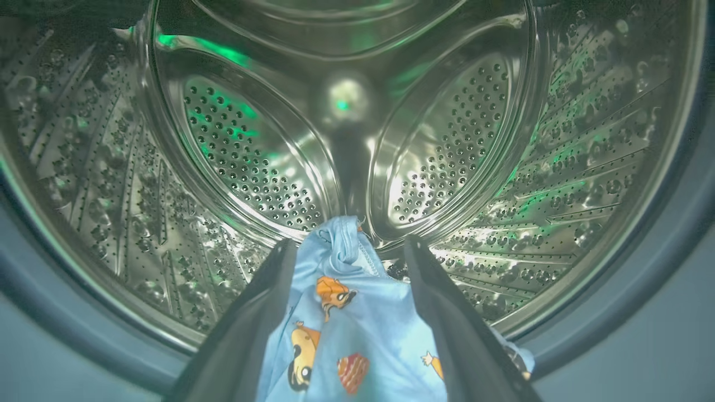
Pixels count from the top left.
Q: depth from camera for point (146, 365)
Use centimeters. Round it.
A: ~15 centimeters
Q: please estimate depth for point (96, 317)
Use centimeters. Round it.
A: ~14 centimeters
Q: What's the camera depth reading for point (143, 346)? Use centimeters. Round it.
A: ~16 centimeters
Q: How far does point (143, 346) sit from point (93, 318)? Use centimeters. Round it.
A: ~3 centimeters
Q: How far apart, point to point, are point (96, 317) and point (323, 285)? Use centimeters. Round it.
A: ~13 centimeters
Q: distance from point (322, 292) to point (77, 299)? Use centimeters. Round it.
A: ~13 centimeters
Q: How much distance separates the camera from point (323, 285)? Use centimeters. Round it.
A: ~17 centimeters
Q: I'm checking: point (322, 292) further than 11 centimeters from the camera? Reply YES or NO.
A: YES
